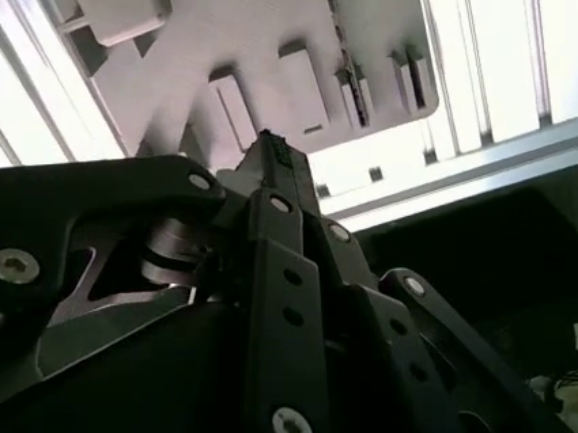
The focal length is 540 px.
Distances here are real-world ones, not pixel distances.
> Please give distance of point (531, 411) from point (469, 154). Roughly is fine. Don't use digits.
twelve inches
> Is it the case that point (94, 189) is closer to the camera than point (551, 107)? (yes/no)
yes
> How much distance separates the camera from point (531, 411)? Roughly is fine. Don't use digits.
four inches
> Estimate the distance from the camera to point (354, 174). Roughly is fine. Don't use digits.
sixteen inches
